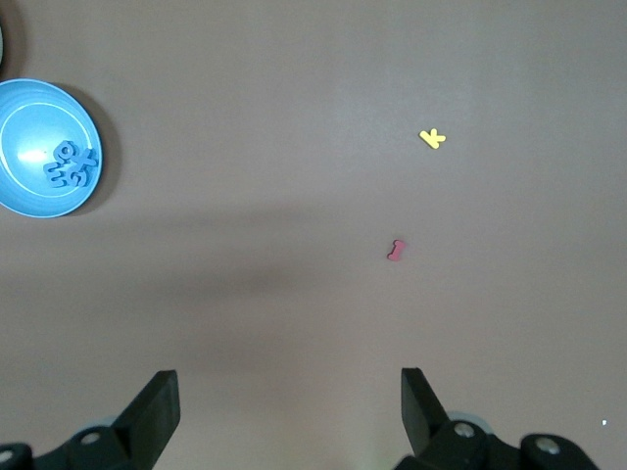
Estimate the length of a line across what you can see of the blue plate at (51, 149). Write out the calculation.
Real size ~ 19.1 cm
Edges: (50, 84), (50, 216)
Apparent size = 216 - 84 = 132 px
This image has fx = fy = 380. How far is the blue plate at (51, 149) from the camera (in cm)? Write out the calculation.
Distance from the camera = focal length * real size / apparent size = 380 * 19.1 / 132 = 55.0 cm
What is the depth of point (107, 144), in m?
0.56
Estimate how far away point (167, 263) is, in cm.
60.0
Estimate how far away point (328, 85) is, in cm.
54.2
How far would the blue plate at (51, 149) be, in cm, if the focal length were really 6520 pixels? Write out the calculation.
Distance from the camera = focal length * real size / apparent size = 6520 * 19.1 / 132 = 943.4 cm
